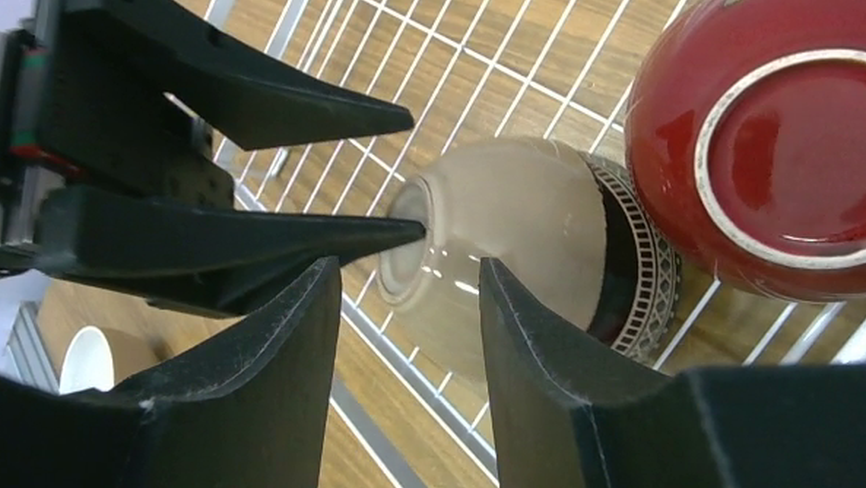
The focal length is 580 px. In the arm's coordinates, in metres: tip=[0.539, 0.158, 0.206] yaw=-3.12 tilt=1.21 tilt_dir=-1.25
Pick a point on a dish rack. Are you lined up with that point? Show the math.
Dish rack: at (497, 9)
Where the gripper would land, going straight down: (640, 300)
Offset right in the image ≈ -0.074 m
Offset up in the image ≈ 0.192 m
Image right, in the arm's axes = (cos(yaw), sin(yaw)) = (cos(-3.12), sin(-3.12)) = (-1.000, -0.022)
Image up, in the arm's axes = (-sin(yaw), cos(yaw)) = (0.022, -1.000)
Move = offset right · image right + offset up · image up = -0.074 · (-1.000, -0.022) + 0.192 · (0.022, -1.000) = (0.078, -0.190) m
Target = tip + move = (0.539, 0.158) + (0.078, -0.190) = (0.617, -0.032) m
Length of the move = √(0.078² + (-0.190)²) = 0.205 m
Lined up (within 0.02 m)? 0.205 ≥ 0.02, so no
